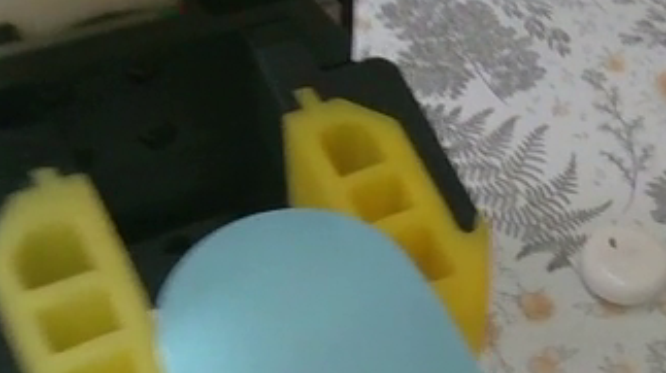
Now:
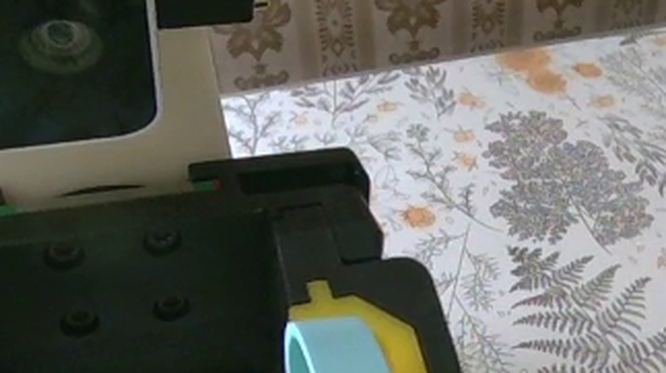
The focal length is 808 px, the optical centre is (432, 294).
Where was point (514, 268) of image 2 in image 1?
hidden
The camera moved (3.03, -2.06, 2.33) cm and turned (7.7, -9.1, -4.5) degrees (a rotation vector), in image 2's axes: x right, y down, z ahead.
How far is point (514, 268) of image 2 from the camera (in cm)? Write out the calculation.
In image 1: hidden, so can't triangulate
Estimated depth ≈ 50.4 cm
